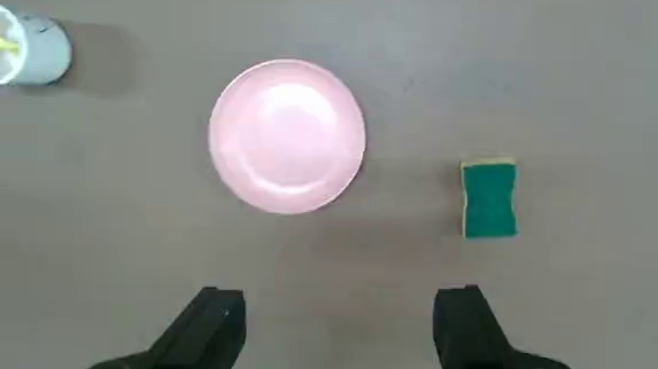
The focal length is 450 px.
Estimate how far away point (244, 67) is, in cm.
58.1
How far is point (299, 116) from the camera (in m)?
0.585
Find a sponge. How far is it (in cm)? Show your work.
Position in the image: (488, 179)
Opposite edges: (488, 159), (491, 237)
Apparent size = sqrt((491 - 488)^2 + (237 - 159)^2) = 78 px
Physical size: about 10.2 cm
Depth = focal length * physical size / apparent size = 450 * 10.2 / 78 = 58.8 cm
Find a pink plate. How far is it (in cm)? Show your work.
Position in the image: (287, 123)
Opposite edges: (209, 136), (364, 136)
Apparent size = 364 - 209 = 155 px
Physical size: about 20.1 cm
Depth = focal length * physical size / apparent size = 450 * 20.1 / 155 = 58.4 cm
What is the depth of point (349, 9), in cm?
56.9
